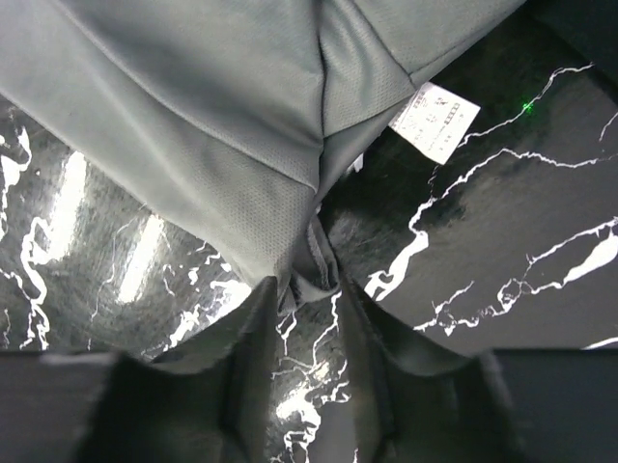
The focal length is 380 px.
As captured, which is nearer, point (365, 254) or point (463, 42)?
point (463, 42)

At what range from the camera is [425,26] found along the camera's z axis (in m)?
0.133

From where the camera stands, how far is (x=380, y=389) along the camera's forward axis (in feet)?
0.234

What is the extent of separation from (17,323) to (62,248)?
12.0cm

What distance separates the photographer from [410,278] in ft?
0.604

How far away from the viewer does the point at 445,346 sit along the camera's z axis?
196 millimetres

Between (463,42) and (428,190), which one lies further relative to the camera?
(428,190)

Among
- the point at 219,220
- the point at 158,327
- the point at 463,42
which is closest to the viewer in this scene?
the point at 463,42

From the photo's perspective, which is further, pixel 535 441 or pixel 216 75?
pixel 216 75

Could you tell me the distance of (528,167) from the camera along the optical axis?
0.480ft

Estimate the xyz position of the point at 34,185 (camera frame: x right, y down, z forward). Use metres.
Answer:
(-0.174, -0.031, 0.234)

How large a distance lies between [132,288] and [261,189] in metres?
0.150

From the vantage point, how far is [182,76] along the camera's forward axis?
0.524 ft

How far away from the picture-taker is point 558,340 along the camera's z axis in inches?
6.91

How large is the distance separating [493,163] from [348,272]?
84mm

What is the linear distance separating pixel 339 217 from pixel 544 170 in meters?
0.086

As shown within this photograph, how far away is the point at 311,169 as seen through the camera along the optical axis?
5.98 inches

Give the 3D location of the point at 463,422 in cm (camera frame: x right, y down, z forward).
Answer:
(1.7, 2.1, 4.1)

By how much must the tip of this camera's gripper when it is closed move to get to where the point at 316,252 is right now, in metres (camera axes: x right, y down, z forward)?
(0.003, -0.011, 0.038)

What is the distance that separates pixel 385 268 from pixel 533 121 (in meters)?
0.088

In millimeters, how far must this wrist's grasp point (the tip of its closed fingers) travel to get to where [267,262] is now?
20

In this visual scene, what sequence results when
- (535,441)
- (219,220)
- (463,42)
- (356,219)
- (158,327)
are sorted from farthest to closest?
(158,327), (356,219), (219,220), (463,42), (535,441)

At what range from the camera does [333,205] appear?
179mm

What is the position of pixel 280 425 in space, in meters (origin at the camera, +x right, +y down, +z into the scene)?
(-0.023, 0.137, 0.270)

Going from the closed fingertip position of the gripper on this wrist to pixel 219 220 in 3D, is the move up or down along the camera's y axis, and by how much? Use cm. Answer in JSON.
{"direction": "up", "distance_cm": 2.6}

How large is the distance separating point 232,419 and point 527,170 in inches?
5.47

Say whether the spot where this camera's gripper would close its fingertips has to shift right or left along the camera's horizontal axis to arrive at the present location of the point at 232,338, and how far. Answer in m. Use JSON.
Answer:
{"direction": "left", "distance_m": 0.017}
